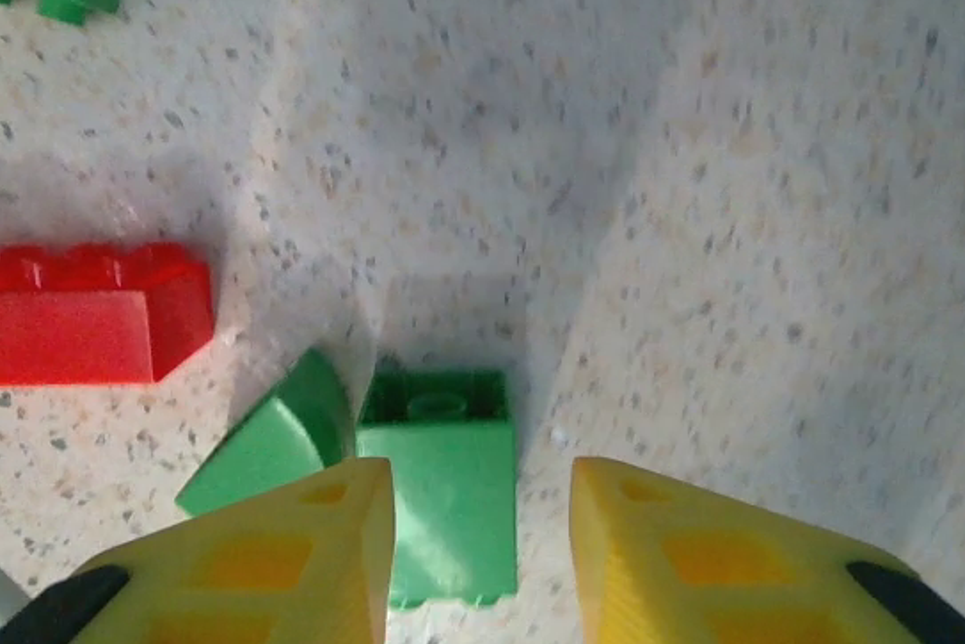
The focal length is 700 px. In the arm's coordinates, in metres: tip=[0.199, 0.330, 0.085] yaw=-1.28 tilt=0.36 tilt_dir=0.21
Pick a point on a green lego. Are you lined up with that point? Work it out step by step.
Green lego: at (439, 450)
Going straight down, the gripper lands at: (471, 347)
Offset right in the image ~ -0.007 m
Offset up in the image ~ -0.013 m
Image right, in the arm's axes = (cos(yaw), sin(yaw)) = (cos(-1.28), sin(-1.28)) = (0.287, -0.958)
Image up, in the arm's axes = (-sin(yaw), cos(yaw)) = (0.958, 0.287)
Move = offset right * image right + offset up * image up = -0.007 * (0.287, -0.958) + (-0.013) * (0.958, 0.287) = (-0.014, 0.003) m
New position = tip + move = (0.199, 0.330) + (-0.014, 0.003) = (0.185, 0.333) m
Length of the move = sqrt((-0.014)**2 + 0.003**2) = 0.014 m
Lined up (within 0.02 m)? 0.014 < 0.02, so yes
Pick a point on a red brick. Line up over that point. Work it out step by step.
Red brick: at (52, 317)
Going straight down, the gripper lands at: (471, 347)
Offset right in the image ~ -0.081 m
Offset up in the image ~ 0.016 m
Image right, in the arm's axes = (cos(yaw), sin(yaw)) = (cos(-1.28), sin(-1.28)) = (0.287, -0.958)
Image up, in the arm's axes = (-sin(yaw), cos(yaw)) = (0.958, 0.287)
Move = offset right * image right + offset up * image up = -0.081 * (0.287, -0.958) + 0.016 * (0.958, 0.287) = (-0.008, 0.082) m
New position = tip + move = (0.199, 0.330) + (-0.008, 0.082) = (0.191, 0.412) m
Length of the move = sqrt((-0.008)**2 + 0.082**2) = 0.082 m
Lined up before the move (within 0.02 m)? 0.082 >= 0.02, so no
